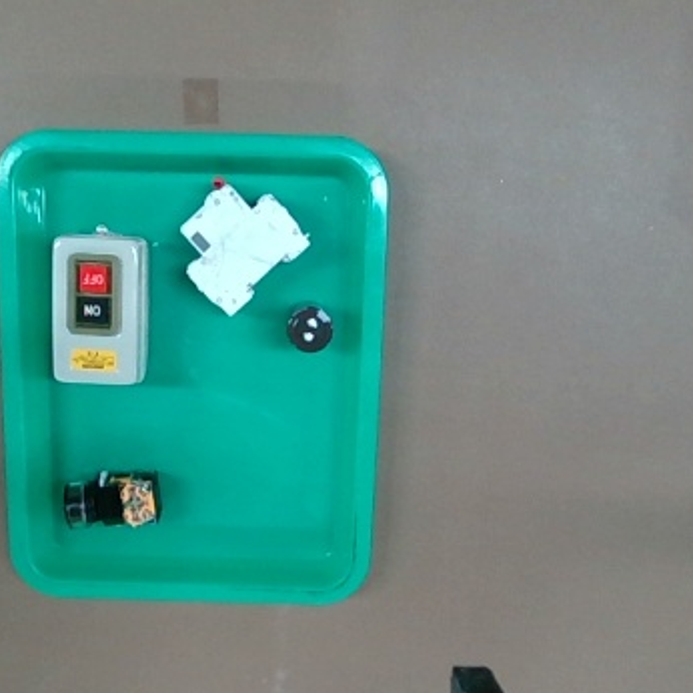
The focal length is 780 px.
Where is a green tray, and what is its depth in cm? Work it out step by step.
Position in the image: (29, 543)
Endpoints: (181, 599), (193, 133)
Apparent size = √((193 − 181)² + (599 − 133)²) = 466 px
Real size ≈ 33.2 cm
Depth = focal length × real size ÷ apparent size = 780 × 33.2 ÷ 466 = 55.6 cm
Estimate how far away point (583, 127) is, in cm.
53.2
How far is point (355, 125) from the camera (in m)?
0.533
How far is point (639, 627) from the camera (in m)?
0.606
